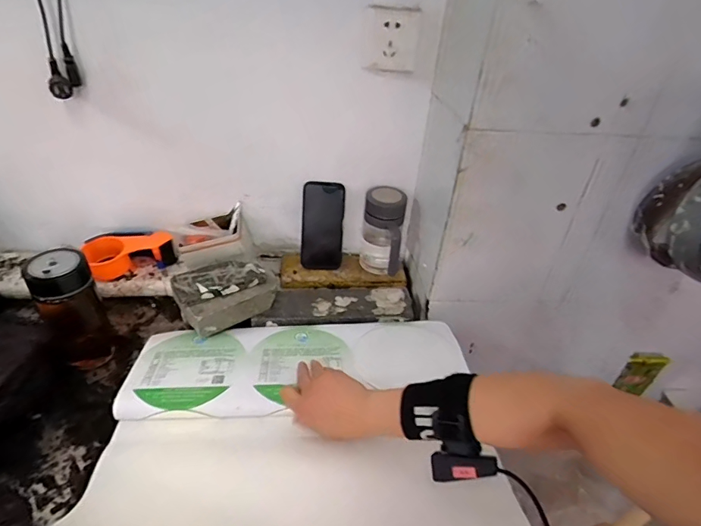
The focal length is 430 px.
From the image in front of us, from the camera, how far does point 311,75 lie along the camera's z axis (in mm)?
708

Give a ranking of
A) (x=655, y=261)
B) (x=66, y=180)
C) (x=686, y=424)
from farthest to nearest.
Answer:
1. (x=66, y=180)
2. (x=655, y=261)
3. (x=686, y=424)

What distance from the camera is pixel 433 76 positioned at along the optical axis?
2.205 feet

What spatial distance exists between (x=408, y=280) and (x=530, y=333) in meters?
0.246

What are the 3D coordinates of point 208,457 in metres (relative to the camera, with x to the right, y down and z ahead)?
(-0.177, 0.243, 0.533)

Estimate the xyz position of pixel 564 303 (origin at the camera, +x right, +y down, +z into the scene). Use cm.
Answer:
(38.4, 7.3, 76.6)

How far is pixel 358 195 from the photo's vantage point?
80.6 cm

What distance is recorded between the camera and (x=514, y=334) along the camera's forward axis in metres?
0.789

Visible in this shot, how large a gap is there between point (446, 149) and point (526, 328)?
1.244 feet

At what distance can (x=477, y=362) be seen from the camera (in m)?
0.819

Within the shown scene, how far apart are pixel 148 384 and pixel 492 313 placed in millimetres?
567

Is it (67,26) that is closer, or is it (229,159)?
(67,26)

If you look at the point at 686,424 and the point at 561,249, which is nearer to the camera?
the point at 686,424

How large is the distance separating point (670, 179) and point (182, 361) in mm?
734

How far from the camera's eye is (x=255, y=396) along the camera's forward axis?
58.5cm

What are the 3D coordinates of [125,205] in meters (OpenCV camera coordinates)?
(-0.411, -0.104, 0.778)

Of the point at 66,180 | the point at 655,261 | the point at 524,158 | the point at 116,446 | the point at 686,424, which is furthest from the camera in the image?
the point at 66,180

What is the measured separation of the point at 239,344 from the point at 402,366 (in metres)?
0.251

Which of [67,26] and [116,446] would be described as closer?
[116,446]

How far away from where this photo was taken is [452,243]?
66.4 cm

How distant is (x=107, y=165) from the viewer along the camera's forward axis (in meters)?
0.744

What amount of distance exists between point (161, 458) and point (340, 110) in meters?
0.576

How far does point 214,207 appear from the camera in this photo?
0.810 m
